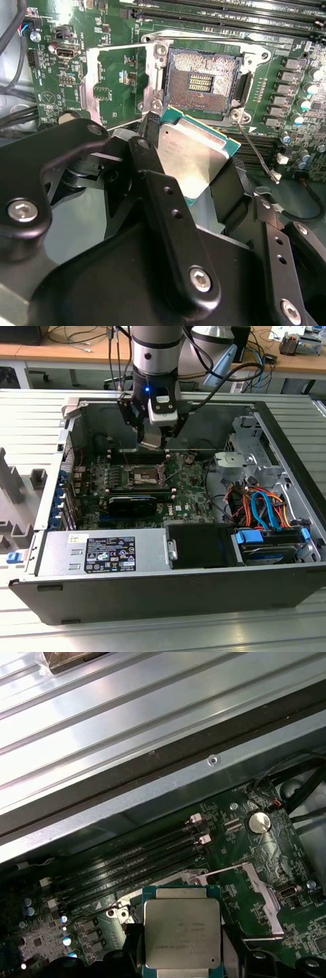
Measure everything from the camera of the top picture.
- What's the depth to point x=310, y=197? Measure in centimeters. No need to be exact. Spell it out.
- twenty-six centimetres
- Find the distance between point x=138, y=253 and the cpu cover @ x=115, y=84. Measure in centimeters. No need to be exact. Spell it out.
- nineteen centimetres
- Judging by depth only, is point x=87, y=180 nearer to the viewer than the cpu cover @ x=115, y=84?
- yes
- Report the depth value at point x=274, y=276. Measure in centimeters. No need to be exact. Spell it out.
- eight centimetres
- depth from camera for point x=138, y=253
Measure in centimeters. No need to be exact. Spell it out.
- seven centimetres
